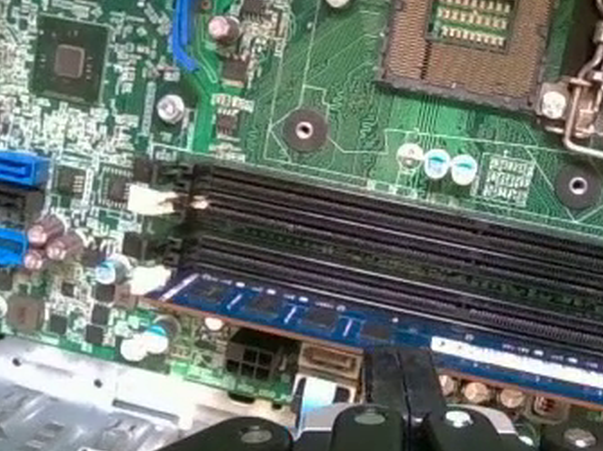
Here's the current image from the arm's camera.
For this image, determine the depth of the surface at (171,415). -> 23.5 centimetres.
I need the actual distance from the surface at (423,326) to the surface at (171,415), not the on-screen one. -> 9.4 centimetres.
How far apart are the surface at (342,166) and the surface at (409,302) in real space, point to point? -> 4.2 centimetres.
